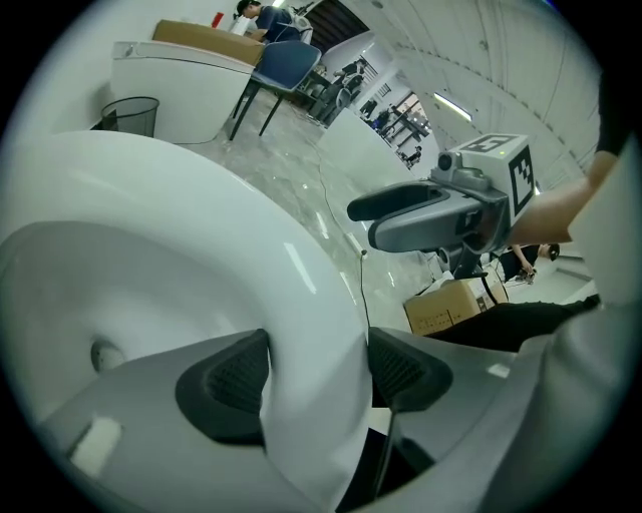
So which is further, the spot at <406, 318> or the spot at <323, 132>? spot at <323, 132>
farther from camera: the spot at <358, 192> than the spot at <383, 373>? yes
The spot at <368, 259> — depth (inches)? 40.0
If I'm looking through this camera, how far away is the spot at <420, 304> (inches)? 34.5
